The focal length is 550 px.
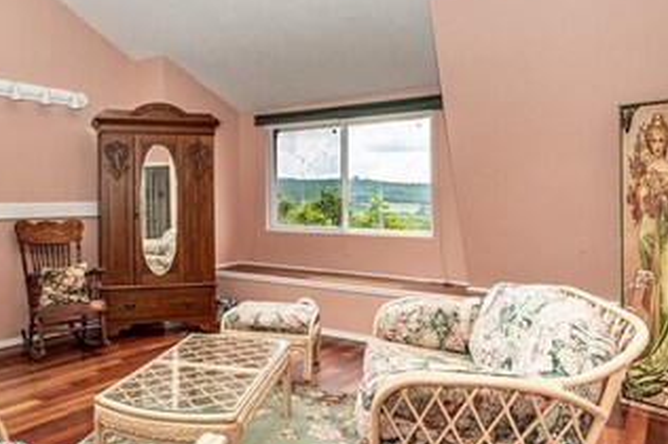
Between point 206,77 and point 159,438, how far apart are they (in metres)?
4.01

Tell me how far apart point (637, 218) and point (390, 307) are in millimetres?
1454

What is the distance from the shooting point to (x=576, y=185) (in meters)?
3.84

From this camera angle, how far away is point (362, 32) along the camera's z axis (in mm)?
4300

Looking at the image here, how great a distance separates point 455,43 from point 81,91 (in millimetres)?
2988

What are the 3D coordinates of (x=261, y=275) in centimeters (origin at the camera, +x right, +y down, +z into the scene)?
(-73, 50, 530)

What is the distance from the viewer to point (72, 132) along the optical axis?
14.3 feet

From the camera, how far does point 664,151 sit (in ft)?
11.3

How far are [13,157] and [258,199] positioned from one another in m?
2.73

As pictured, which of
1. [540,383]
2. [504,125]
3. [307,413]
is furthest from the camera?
[504,125]

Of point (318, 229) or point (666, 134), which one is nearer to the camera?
point (666, 134)

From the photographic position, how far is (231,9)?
4100mm

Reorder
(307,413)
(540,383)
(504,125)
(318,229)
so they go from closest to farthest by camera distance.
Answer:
(540,383)
(307,413)
(504,125)
(318,229)

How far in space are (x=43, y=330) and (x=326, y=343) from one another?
222 centimetres

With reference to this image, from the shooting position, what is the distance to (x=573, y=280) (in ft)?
13.2

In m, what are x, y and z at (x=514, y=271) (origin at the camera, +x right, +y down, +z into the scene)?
(1.18, 0.32, 4.29)

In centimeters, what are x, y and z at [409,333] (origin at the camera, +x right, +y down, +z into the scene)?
(35, 57, 312)

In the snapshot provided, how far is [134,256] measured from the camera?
171 inches

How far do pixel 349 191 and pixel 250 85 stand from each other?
4.70 ft

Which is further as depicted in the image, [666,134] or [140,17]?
[140,17]

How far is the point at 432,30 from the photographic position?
13.2ft

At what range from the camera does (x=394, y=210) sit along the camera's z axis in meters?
5.42

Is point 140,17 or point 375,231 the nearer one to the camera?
point 140,17
